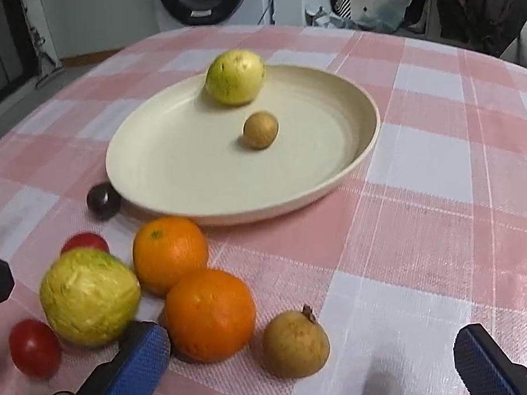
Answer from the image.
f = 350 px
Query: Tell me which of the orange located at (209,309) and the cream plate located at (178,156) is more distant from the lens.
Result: The cream plate.
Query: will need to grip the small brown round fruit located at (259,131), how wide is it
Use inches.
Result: 0.9in.
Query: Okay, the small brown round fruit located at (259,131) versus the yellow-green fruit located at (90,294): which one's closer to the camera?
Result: The yellow-green fruit.
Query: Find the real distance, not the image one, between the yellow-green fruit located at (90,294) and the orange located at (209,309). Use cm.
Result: 5.1cm.
